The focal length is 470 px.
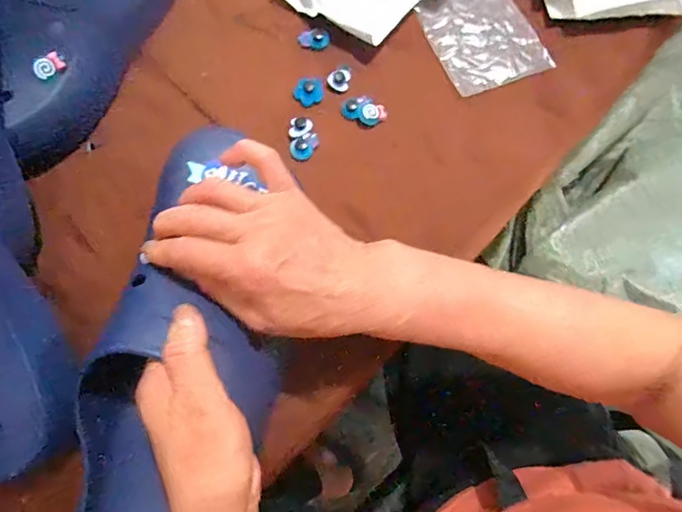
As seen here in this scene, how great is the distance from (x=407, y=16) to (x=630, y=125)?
1.619 feet

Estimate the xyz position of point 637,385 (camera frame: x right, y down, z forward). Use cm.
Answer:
(17.2, 7.5, 28.5)

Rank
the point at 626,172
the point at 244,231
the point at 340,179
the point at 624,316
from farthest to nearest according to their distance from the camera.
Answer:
the point at 626,172, the point at 340,179, the point at 624,316, the point at 244,231

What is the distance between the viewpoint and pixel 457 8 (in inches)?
16.87

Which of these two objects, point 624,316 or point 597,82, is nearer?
point 624,316

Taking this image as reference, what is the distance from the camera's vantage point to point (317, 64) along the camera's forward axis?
41.5 cm

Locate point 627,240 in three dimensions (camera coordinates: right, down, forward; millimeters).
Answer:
(383, -20, 659)

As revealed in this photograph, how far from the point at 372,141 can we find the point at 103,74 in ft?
0.763

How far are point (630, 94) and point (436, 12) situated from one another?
1.501ft

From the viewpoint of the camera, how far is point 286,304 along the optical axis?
24.9 centimetres

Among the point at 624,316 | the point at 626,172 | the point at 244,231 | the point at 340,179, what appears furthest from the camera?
the point at 626,172

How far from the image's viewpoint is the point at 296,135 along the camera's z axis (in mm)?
390

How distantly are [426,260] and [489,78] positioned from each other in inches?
8.35

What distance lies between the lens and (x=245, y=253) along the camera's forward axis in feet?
0.783

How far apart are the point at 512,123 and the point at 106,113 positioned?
347mm

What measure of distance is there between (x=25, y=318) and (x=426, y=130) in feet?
1.090

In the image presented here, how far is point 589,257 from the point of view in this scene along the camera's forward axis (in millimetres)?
656

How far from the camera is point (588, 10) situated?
16.39 inches

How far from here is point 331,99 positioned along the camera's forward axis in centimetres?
40.6

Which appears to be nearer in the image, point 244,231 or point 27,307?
point 244,231

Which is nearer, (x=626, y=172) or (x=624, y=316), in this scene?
(x=624, y=316)

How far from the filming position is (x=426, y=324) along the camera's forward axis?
0.274 m

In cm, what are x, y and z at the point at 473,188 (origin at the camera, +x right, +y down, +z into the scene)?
(10.7, -5.5, 39.2)
